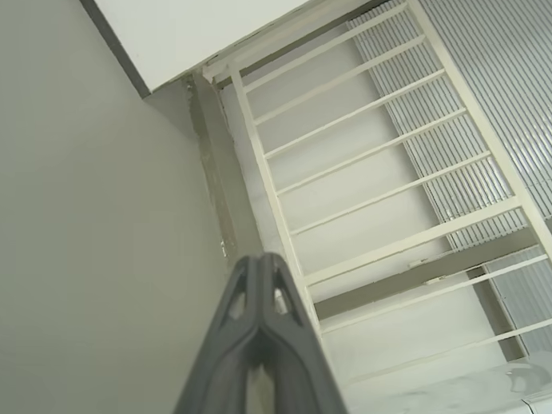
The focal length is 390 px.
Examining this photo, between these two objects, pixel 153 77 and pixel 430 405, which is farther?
pixel 153 77

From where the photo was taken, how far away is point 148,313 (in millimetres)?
922

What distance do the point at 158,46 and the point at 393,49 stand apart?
2.644 ft

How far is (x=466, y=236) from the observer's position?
119.2cm

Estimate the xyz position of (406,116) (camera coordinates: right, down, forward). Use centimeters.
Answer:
(43.9, -30.6, 131.2)

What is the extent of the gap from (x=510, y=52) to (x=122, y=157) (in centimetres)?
127.6

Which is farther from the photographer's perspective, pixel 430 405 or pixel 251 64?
pixel 251 64

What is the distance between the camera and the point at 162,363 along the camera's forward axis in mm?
901

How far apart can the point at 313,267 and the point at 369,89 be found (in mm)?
657

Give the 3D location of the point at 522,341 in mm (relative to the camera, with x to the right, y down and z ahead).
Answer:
(689, 377, 1096)

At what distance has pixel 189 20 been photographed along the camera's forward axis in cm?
119.4

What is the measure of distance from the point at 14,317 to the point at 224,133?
42.63 inches

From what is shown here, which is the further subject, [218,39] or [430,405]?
[218,39]

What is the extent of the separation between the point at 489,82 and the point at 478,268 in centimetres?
60.9

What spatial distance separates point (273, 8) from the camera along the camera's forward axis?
114.2 centimetres

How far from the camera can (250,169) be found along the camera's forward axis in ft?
4.97

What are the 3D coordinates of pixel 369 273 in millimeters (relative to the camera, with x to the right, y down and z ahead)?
(300, 216, 1272)

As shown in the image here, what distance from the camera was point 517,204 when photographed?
1.07 meters

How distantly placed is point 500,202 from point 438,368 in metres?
0.52

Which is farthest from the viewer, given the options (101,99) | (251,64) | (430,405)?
(251,64)

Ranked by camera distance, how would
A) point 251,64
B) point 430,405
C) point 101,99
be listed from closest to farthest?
point 430,405 < point 101,99 < point 251,64

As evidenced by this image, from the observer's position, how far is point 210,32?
1200 mm

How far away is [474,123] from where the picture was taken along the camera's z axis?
1.17 metres
